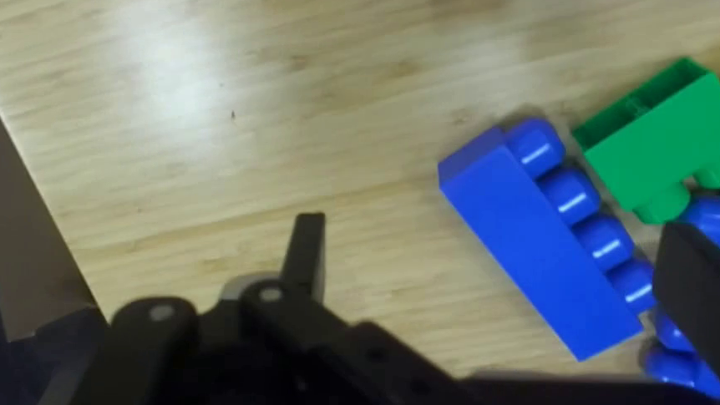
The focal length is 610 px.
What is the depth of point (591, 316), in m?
0.30
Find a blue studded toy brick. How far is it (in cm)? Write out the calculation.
Pixel: (524, 200)
Opposite edges: (480, 135), (625, 338)
Size in the image = √((625 - 480)² + (338 - 135)²) = 249 px
Actual size ≈ 12.5 cm
Depth = focal length · actual size / size in the image = 610 · 12.5 / 249 = 30.6 cm
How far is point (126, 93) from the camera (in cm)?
32.1
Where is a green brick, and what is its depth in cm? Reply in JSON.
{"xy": [672, 134], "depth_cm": 26.5}
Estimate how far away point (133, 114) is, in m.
0.33
